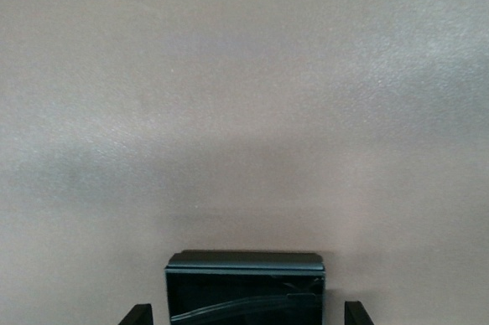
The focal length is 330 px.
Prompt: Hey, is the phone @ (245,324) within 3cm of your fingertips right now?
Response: yes

